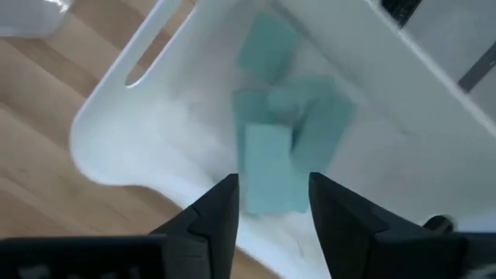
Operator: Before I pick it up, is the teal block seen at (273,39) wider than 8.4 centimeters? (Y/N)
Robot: N
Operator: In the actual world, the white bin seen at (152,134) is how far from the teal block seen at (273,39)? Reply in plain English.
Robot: approx 11.6 centimeters
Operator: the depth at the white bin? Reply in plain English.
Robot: About 19.4 centimeters.
